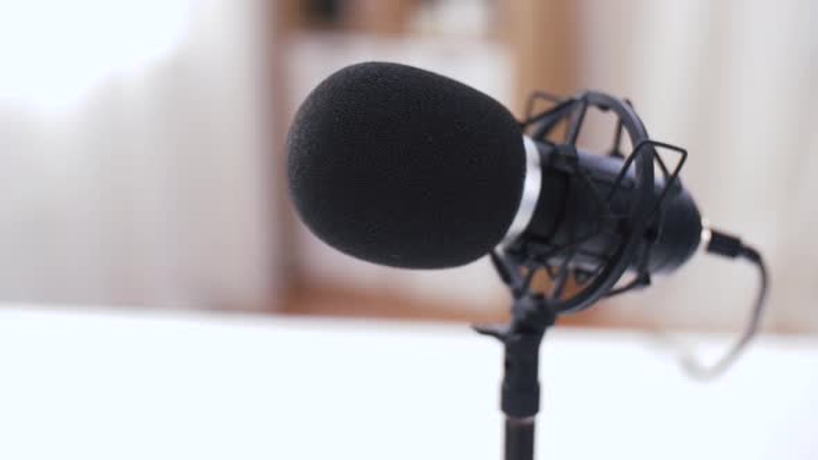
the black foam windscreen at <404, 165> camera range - 530 millimetres
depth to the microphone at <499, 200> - 551 millimetres
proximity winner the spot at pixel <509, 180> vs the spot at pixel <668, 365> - The spot at pixel <509, 180>
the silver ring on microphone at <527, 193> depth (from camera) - 570 millimetres
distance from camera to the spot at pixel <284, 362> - 784 millimetres
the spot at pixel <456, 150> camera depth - 539 millimetres
